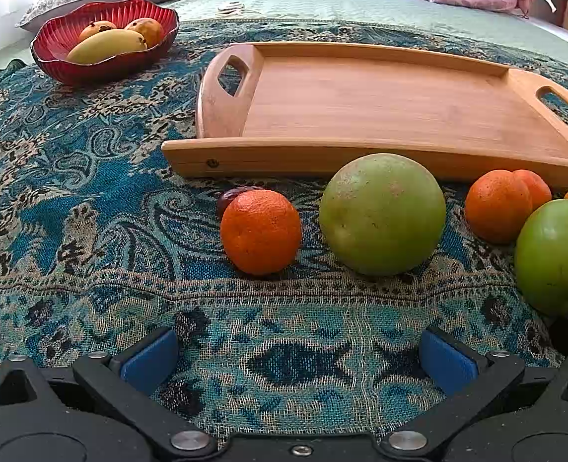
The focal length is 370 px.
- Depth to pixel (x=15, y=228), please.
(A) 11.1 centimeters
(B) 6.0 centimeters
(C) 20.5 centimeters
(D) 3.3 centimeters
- C
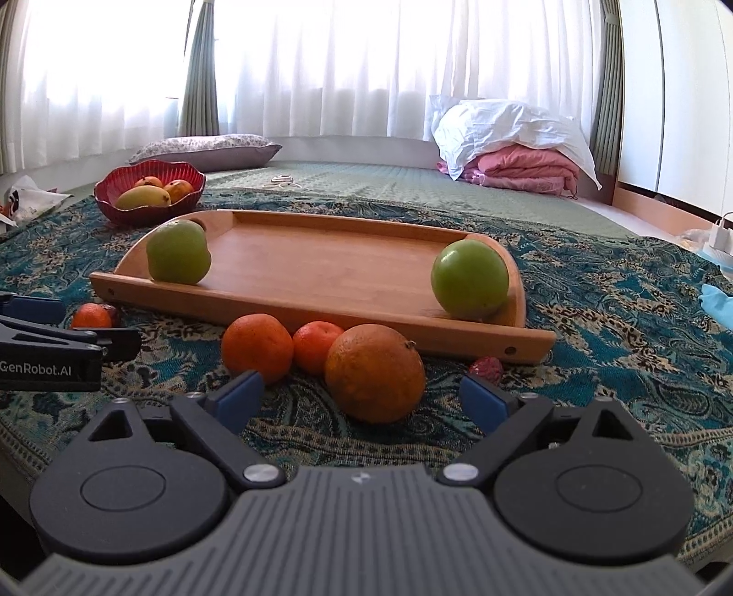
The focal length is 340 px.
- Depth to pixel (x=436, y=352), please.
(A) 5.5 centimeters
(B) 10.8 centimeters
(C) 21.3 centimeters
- C
